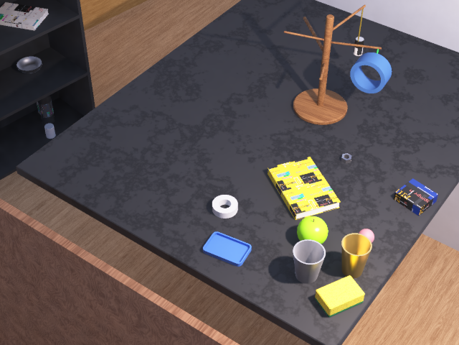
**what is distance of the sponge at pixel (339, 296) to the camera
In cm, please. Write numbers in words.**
one hundred seventy-four centimetres

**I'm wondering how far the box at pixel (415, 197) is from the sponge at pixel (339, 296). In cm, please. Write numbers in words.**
thirty-nine centimetres

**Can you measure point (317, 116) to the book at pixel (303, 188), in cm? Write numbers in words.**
thirty-one centimetres

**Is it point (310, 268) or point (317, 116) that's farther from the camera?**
point (317, 116)

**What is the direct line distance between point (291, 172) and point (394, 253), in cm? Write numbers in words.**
thirty-five centimetres

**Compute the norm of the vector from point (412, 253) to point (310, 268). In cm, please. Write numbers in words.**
one hundred thirty-four centimetres

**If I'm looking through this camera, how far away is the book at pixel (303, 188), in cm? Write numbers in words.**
two hundred centimetres

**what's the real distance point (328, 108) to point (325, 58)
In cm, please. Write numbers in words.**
seventeen centimetres

